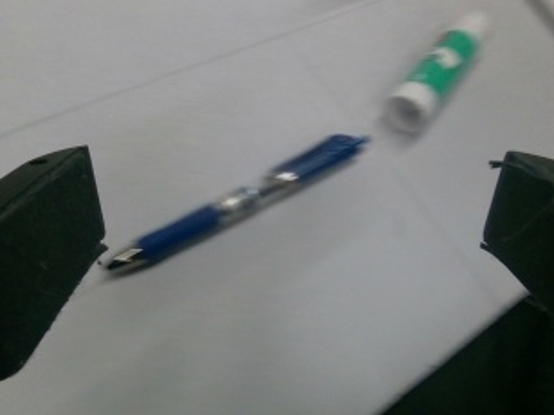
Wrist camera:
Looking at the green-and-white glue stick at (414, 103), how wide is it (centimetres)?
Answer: around 2.3 cm
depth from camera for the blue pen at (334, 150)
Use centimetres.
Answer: around 20.7 cm
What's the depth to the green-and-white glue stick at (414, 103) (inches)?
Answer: around 8.2 in
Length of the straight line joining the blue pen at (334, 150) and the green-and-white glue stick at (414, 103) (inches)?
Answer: around 2.0 in
